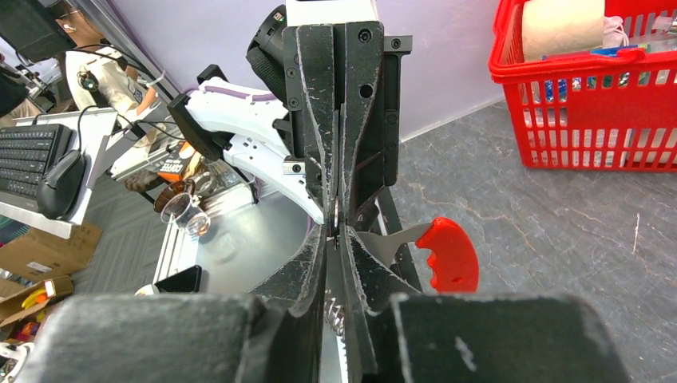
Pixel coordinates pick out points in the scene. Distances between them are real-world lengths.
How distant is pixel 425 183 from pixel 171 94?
21.35 inches

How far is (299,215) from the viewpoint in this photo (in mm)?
780

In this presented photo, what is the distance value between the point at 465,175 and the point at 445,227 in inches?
20.97

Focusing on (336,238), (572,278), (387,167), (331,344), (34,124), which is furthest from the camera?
(34,124)

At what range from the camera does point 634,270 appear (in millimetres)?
455

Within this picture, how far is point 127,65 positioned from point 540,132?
0.710 metres

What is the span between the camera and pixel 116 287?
2201 mm

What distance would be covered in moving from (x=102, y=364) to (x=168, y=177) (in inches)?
44.54

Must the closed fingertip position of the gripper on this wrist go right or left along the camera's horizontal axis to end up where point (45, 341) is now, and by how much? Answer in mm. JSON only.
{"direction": "left", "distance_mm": 25}

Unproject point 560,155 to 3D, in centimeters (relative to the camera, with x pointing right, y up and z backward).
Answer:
(36.2, 5.9, -55.3)

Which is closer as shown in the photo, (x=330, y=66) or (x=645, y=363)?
(x=330, y=66)

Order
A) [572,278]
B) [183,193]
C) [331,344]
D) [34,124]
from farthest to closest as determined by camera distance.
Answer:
[183,193], [34,124], [331,344], [572,278]

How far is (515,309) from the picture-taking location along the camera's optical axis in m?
0.033

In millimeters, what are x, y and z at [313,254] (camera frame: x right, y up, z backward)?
(-7, -19, -108)

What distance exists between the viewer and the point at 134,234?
2.498 metres

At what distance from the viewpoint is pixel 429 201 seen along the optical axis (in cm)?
66.1

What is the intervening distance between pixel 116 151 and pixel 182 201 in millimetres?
229

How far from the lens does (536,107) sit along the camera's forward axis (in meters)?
0.485

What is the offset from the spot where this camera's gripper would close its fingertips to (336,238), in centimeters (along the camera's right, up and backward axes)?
(0.2, -0.3, -0.4)

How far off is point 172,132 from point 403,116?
0.524 meters

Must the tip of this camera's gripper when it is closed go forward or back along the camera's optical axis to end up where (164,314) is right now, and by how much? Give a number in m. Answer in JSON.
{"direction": "back", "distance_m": 0.116}

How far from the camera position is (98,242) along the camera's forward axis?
2.663 m

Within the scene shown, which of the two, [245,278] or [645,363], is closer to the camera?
[645,363]

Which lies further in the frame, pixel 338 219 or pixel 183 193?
pixel 183 193

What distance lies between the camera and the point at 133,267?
225.4 cm

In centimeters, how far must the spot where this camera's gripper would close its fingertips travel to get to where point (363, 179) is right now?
7.7

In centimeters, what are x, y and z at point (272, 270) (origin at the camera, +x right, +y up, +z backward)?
(-13.3, -16.3, -71.1)
